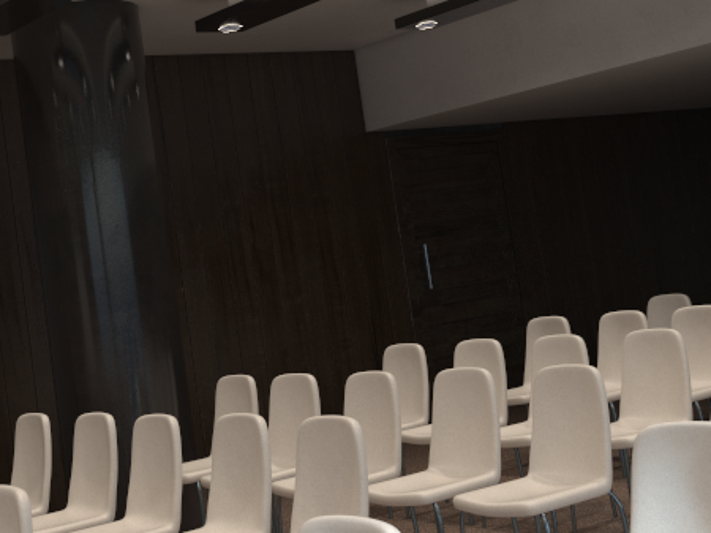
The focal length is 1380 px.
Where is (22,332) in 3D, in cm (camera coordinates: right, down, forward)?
(-228, 45, 945)

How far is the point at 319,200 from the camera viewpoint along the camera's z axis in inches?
438

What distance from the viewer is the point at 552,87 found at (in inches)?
398

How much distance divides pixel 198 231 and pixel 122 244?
2.39m

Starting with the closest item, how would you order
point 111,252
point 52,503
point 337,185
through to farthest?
point 111,252 → point 52,503 → point 337,185

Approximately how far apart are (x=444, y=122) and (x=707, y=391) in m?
4.50

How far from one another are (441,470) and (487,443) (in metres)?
0.29

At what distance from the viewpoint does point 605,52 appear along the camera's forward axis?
942 centimetres

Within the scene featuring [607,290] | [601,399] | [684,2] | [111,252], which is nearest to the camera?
[601,399]

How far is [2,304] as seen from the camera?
9.37 metres

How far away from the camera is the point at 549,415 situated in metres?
5.68

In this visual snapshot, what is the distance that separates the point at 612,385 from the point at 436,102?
10.2 feet

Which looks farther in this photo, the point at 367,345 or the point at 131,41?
the point at 367,345

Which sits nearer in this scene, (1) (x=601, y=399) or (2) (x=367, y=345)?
(1) (x=601, y=399)

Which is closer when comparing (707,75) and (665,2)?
(665,2)

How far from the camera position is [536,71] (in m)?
9.93

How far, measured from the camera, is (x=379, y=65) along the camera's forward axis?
11246mm

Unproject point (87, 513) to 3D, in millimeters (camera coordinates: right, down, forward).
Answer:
(-1204, 1101, 6260)

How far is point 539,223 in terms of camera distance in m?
12.6

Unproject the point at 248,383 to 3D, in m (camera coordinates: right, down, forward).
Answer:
(-0.57, 0.61, 7.38)

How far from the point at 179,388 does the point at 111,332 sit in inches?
21.9

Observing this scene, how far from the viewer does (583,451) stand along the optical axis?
5538 mm

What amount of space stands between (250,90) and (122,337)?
11.1 feet
